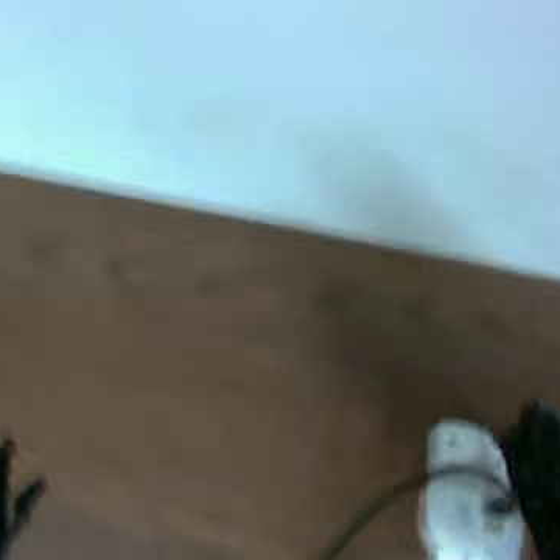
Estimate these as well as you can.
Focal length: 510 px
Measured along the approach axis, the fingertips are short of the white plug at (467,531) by 19 cm.
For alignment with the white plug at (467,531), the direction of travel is right.
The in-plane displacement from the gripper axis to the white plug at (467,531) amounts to 17 cm right and 25 cm down.
